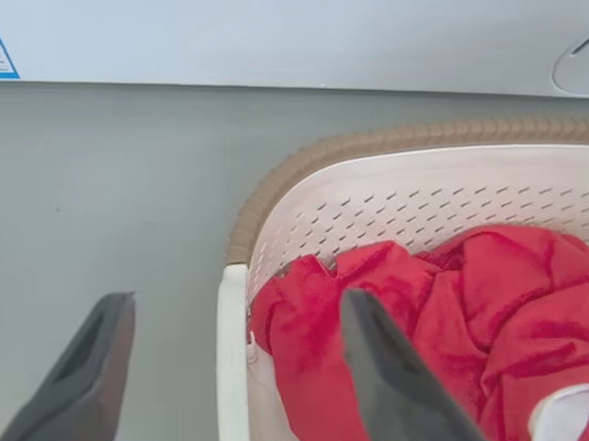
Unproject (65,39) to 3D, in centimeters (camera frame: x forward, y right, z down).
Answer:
(30.0, -13.7, -10.8)

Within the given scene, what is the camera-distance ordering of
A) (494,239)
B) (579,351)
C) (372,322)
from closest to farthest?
(372,322) → (579,351) → (494,239)

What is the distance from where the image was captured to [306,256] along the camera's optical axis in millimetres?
331

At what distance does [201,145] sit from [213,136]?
0.036 feet

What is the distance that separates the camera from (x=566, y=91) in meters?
0.401

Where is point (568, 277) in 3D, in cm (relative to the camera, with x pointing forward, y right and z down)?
(30.1, 15.0, 3.2)

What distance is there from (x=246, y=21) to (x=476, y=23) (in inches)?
5.33

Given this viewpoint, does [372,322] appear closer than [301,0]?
Yes

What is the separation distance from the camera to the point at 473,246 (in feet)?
1.070

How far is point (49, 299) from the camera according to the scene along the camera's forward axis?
320mm

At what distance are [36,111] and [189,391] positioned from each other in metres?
0.223

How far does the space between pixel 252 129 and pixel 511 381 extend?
232 millimetres

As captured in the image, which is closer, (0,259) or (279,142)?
(0,259)

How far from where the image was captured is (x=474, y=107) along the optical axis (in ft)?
1.358

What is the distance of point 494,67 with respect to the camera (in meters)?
0.365

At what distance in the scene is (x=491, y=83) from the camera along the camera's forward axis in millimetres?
386

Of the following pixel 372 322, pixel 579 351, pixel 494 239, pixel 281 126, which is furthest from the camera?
pixel 281 126

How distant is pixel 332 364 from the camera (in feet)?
1.027

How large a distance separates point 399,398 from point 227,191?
0.297m

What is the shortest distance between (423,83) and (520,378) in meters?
0.206

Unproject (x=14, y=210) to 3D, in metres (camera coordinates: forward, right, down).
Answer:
(0.333, -0.188, -0.006)

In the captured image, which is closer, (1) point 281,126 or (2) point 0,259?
(2) point 0,259

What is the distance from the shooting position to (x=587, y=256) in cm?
30.5
